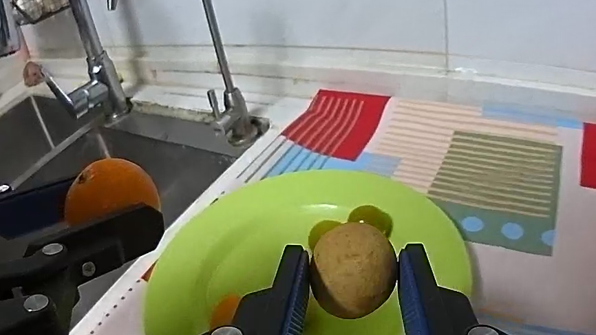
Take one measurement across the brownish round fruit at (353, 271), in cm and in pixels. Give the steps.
Actual span ~ 2.7 cm
Endpoints: (353, 223), (353, 318)
Apparent span = 318 - 223 = 95 px
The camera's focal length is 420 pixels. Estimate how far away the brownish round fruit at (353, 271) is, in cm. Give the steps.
Distance from the camera = focal length * actual span / apparent span = 420 * 2.7 / 95 = 11.9 cm
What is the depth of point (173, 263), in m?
0.285
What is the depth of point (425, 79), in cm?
44.1
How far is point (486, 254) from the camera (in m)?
0.282
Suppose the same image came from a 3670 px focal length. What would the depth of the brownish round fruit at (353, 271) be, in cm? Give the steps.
Distance from the camera = focal length * actual span / apparent span = 3670 * 2.7 / 95 = 104.3 cm
